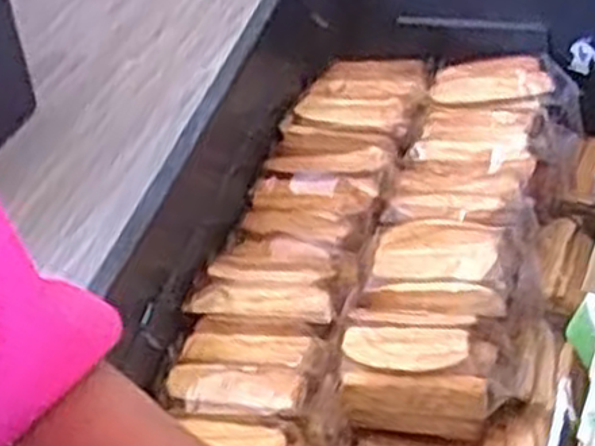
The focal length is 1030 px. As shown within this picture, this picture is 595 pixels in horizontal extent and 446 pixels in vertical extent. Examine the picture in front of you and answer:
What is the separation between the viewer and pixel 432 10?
4.543 feet

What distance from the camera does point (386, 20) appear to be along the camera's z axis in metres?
1.406

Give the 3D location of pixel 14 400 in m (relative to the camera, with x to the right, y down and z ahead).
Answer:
(-0.076, 0.049, 0.293)

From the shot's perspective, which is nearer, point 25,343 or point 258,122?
point 25,343

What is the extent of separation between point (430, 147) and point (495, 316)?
0.896 ft

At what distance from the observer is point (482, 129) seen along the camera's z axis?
127.1cm

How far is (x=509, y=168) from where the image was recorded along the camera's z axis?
1.198m

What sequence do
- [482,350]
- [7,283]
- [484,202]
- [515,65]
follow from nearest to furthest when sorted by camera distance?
[7,283]
[482,350]
[484,202]
[515,65]

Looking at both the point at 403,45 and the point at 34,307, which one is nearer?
the point at 34,307

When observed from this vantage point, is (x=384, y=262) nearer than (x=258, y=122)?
Yes

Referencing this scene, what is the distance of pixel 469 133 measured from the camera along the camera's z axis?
4.146ft

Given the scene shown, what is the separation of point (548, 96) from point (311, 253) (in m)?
0.403

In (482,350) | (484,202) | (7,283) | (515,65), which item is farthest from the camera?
(515,65)

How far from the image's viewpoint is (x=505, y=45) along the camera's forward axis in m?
1.362

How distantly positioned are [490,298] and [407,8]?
1.649 ft

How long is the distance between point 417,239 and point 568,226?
0.779ft

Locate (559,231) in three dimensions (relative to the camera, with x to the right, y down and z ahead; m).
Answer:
(0.322, 0.010, 1.240)

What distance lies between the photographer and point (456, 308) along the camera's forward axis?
1058 mm

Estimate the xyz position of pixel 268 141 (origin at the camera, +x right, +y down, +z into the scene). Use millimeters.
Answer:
(-35, -104, 1332)

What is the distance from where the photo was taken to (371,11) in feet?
4.619

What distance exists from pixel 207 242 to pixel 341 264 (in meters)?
0.181

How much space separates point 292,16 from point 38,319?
3.787ft

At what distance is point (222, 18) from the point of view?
2031mm
